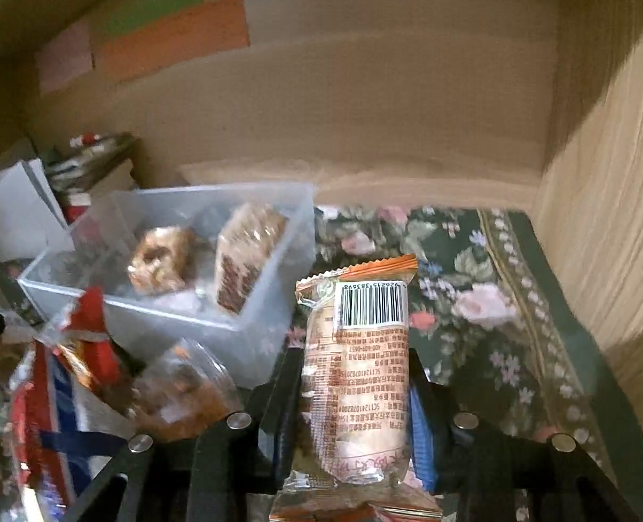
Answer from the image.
Report the point-to-point distance between the bin located at (273, 321) and the orange-wrapped biscuit pack located at (358, 379).
A: 6.5 cm B: 12.1 cm C: 22.4 cm D: 3.5 cm
B: 12.1 cm
Is the orange-wrapped biscuit pack located at (358, 379) in front of the bin located at (273, 321), as seen from the camera?
A: No B: Yes
B: Yes
distance pixel (460, 302) and pixel (439, 108)
A: 98.3 cm B: 57.0 cm C: 33.0 cm D: 19.1 cm
D: 19.1 cm
Where along the depth axis is pixel (333, 159), counting from the camera?
A: 18.0 cm B: 35.1 cm
B: 35.1 cm
Tell me if pixel (131, 85) is nearer to the camera than 51 cm.
A: Yes B: No
A: Yes
Which is nearer to the camera, would you say: pixel (460, 302) or pixel (253, 187)?
A: pixel (460, 302) B: pixel (253, 187)
A: pixel (460, 302)
please estimate depth for pixel (439, 108)
A: 28.9 cm B: 15.0 cm C: 108.1 cm D: 55.9 cm
A: 28.9 cm
Length of the straight line joining pixel (131, 85) and pixel (338, 75)?
A: 127.6 cm B: 75.3 cm C: 44.5 cm D: 26.3 cm
D: 26.3 cm
